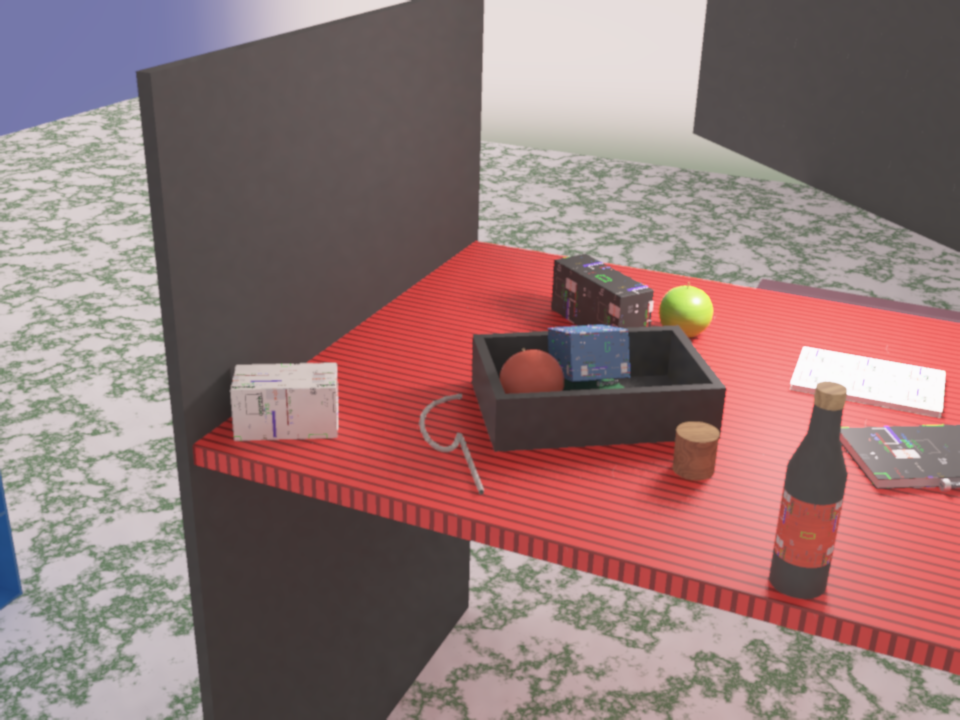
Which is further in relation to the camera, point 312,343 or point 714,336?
point 714,336

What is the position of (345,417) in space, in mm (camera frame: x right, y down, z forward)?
(-179, 77, 1507)

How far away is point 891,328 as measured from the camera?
1.83m

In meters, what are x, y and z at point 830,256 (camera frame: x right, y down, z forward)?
(1.465, -0.433, 4.722)

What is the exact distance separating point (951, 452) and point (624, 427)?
0.41 meters

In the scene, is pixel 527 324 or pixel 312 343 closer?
pixel 312 343

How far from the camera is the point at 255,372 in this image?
4.781 ft

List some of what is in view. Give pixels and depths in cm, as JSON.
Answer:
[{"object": "box", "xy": [285, 401], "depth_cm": 142.6}, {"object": "cylinder", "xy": [695, 450], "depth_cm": 136.7}]

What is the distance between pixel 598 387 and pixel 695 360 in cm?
13.5

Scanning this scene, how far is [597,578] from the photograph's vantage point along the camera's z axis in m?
2.65

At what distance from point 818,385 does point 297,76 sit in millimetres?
794

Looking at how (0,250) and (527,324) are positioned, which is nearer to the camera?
(527,324)

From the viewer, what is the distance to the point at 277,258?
5.015 ft

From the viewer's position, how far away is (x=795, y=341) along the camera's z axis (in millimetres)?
1770

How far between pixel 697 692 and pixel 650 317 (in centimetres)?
96.0

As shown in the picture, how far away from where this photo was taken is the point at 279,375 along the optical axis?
1.45 m

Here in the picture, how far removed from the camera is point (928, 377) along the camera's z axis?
164.0cm

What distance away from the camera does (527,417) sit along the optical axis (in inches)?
55.92
